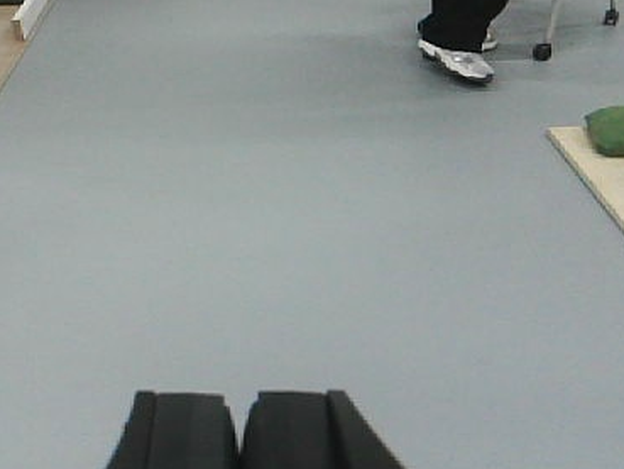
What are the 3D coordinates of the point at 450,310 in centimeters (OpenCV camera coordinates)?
(26.2, 14.5, 162.9)

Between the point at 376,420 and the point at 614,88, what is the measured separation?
1696 millimetres

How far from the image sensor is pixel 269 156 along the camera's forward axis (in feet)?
7.19

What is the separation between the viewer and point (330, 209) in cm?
195.7

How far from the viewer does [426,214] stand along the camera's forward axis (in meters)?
1.95

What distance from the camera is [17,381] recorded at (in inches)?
55.48

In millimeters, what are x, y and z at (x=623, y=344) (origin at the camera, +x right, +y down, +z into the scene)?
(551, 196, 1559)

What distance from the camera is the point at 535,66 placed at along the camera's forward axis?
2.79 metres

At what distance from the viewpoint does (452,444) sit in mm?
1328

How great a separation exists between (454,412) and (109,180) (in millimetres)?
1072

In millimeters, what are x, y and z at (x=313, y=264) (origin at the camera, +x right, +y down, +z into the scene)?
(3, 64, 1753)

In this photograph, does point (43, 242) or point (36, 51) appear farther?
point (36, 51)

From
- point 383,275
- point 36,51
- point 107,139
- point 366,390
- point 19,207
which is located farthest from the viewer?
point 36,51

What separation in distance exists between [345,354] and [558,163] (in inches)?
37.96

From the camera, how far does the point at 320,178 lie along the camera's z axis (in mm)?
2088

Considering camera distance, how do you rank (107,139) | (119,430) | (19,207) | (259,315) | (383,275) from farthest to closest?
1. (107,139)
2. (19,207)
3. (383,275)
4. (259,315)
5. (119,430)

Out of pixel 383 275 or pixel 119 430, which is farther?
pixel 383 275

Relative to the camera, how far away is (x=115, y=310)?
5.226 ft

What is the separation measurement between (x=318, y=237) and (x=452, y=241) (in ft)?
0.94

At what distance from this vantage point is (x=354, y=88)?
260.6 centimetres

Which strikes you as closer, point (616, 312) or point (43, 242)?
point (616, 312)

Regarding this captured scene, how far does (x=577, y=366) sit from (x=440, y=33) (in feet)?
4.87

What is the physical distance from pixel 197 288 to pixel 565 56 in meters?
1.75
